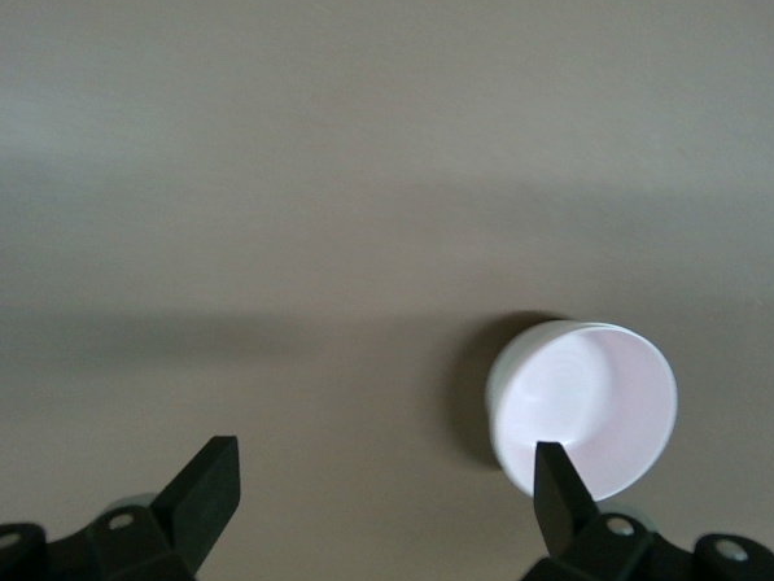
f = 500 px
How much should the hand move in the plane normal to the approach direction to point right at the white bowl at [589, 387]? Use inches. Right: 4.9 inches; down: 1.0 inches.
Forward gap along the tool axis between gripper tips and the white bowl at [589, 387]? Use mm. 172 millimeters.
